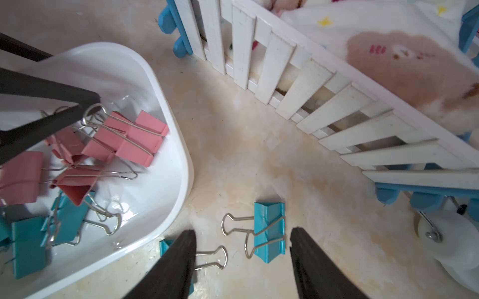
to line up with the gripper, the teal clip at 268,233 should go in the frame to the left.
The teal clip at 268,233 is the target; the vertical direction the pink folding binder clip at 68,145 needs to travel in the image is down.
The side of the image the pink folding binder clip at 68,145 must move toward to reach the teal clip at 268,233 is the right.
